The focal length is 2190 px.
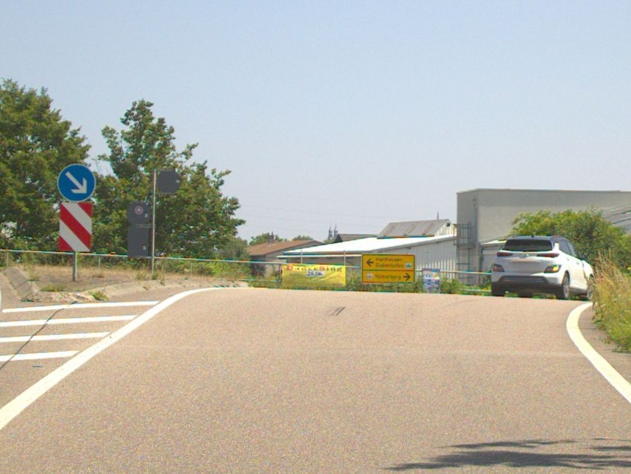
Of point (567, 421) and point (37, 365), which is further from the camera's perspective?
point (37, 365)

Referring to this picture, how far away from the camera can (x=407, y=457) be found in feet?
42.6

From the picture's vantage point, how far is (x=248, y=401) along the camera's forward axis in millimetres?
16241

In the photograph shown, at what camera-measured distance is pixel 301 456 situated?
12988mm

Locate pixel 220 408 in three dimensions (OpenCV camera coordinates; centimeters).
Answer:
(-68, 121, 1566)

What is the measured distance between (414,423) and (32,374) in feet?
15.8

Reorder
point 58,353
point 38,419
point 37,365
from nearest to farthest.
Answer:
point 38,419, point 37,365, point 58,353

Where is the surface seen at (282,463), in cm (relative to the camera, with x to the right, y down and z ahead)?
(-19, 131, 1280)

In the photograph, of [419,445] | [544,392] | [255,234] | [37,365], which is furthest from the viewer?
[255,234]

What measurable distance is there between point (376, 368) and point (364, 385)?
2.02 meters

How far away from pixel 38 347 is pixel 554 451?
9865 mm

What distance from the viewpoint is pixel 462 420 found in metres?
15.1

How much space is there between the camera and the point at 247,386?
17.5 m

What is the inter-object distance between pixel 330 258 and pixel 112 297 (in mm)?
42529

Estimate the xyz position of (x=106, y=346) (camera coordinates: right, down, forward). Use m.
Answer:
(-2.13, 1.10, 22.42)

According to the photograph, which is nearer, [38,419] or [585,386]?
[38,419]

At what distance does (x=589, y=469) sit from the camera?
12477mm

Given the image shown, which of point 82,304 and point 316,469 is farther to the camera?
point 82,304

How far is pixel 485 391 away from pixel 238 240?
6011cm

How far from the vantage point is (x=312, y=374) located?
19.0m

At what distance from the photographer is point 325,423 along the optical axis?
1482 centimetres

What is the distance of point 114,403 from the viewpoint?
16.0m

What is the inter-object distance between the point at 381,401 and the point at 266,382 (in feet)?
6.15
